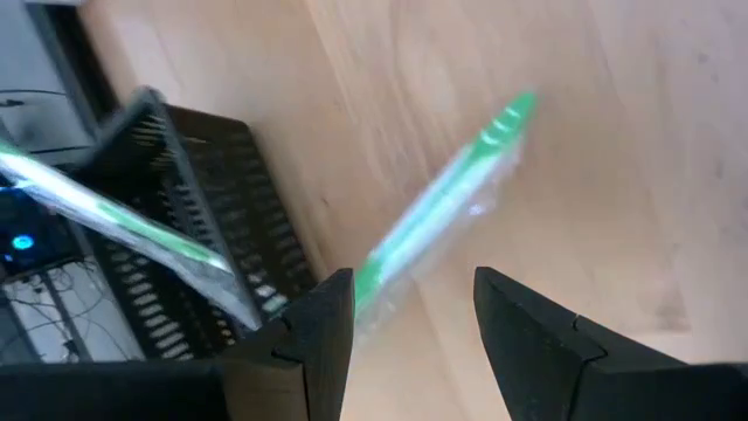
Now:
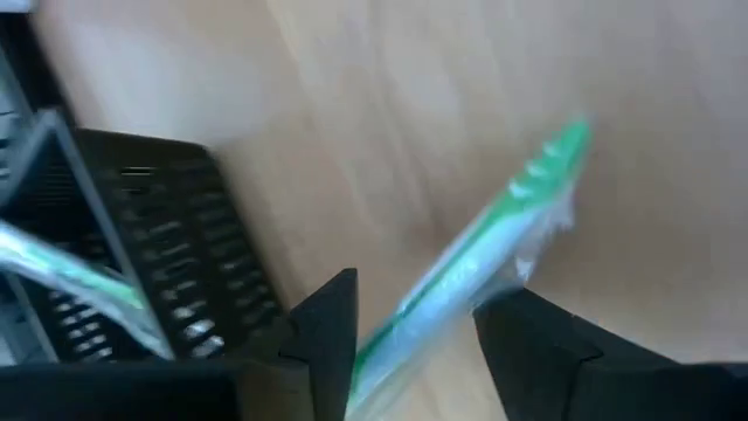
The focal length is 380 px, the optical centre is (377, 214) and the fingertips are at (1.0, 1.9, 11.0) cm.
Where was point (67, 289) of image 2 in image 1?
[127, 239]
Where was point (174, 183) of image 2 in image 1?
[228, 150]
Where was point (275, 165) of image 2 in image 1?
[306, 137]
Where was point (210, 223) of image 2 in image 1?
[254, 183]
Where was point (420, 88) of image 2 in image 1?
[426, 80]
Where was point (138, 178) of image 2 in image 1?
[201, 145]
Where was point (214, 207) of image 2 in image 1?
[256, 171]
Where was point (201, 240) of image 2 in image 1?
[248, 196]
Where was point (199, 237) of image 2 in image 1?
[245, 194]
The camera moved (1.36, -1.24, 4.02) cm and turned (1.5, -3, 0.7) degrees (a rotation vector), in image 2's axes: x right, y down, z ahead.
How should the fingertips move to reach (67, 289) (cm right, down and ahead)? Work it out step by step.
Same point in image 1: (127, 239)
Lens distortion: small
With the camera's turn undone = (127, 239) rotated by (-1.5, 3, -0.7) degrees = (154, 251)
Disparity in x = 154 − 67 = 87 px
Pixels from centre = 154 − 377 = -223 px
Depth = (focal length × move right − pixels from centre × move ahead) / disparity = (380 × 1.36 − (-223) × 4.02) / 87 = (516.8 − (-896.46)) / 87 = 1413.26 / 87 = 16.2 cm
Right of the camera ≈ -13.4 cm
Down from the camera ≈ 3.3 cm
From the fingertips = (right, down, depth) − fingertips = (-13.4, 3.3, 16.2) − (1.0, 1.9, 11.0) = (-14.4, 1.4, 5.2) cm
Would closing now pinch that exact spot? no
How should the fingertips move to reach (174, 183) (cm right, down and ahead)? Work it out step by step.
Same point in image 1: (228, 150)
Lens distortion: small
With the camera's turn undone = (228, 150) rotated by (-1.5, 3, -0.7) degrees = (250, 163)
Disparity in x = 250 − 174 = 76 px
Pixels from centre = 250 − 377 = -127 px
Depth = (focal length × move right − pixels from centre × move ahead) / disparity = (380 × 1.36 − (-127) × 4.02) / 76 = (516.8 − (-510.54)) / 76 = 1027.34 / 76 = 13.5 cm
Right of the camera = (x − centre x) × depth / focal length = (174 − 377) × 13.5 / 380 = -7.2 cm
Down from the camera = (y − centre y) × depth / focal length = (183 − 214) × 13.5 / 380 = -1.1 cm
From the fingertips = (right, down, depth) − fingertips = (-7.2, -1.1, 13.5) − (1.0, 1.9, 11.0) = (-8.2, -3.0, 2.5) cm
Would closing now pinch that exact spot? no
